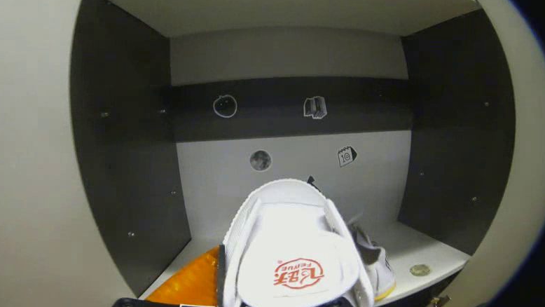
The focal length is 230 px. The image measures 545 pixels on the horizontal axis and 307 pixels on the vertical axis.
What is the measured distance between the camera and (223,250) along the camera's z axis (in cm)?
11.8

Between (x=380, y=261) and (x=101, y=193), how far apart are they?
30.2 cm

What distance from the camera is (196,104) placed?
37.4 centimetres

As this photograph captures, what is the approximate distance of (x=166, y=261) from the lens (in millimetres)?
296

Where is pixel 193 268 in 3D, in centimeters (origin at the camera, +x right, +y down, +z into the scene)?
(-3.9, 7.1, 10.0)

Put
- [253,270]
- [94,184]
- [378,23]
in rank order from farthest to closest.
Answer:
[378,23]
[94,184]
[253,270]

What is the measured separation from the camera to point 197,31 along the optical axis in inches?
13.08

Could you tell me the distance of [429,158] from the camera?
36.5 cm

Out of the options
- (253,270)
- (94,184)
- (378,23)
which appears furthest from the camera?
(378,23)

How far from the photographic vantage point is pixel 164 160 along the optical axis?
335 mm

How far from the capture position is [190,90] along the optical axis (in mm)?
368

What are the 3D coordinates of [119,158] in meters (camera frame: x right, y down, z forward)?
(-0.164, 0.007, 0.202)

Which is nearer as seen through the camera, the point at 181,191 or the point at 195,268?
the point at 195,268

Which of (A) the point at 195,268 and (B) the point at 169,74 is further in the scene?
(B) the point at 169,74

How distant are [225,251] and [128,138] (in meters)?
0.198

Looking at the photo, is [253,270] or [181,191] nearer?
[253,270]

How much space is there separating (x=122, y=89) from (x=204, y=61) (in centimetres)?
19.3

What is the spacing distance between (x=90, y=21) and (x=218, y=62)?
257 mm

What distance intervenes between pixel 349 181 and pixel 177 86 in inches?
15.35

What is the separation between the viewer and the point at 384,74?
0.389 metres

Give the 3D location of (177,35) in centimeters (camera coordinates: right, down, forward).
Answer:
(-16.5, -24.7, 33.0)

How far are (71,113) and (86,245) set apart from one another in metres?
0.122

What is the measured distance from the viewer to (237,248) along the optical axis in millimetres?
112
